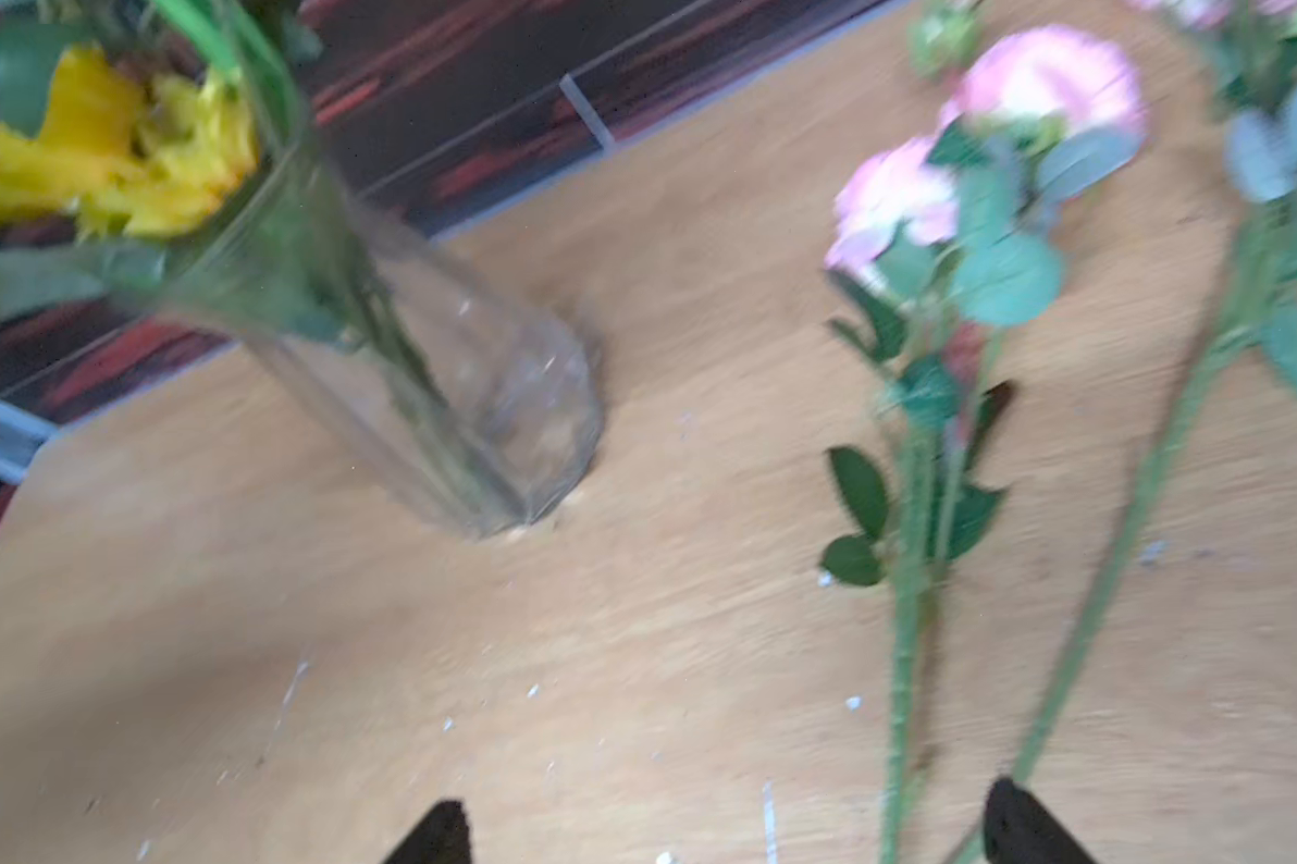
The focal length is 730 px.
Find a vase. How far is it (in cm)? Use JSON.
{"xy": [428, 367], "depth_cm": 31.1}
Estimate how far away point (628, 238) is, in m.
0.45
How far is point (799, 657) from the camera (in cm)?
27.4
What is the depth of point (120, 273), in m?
0.23
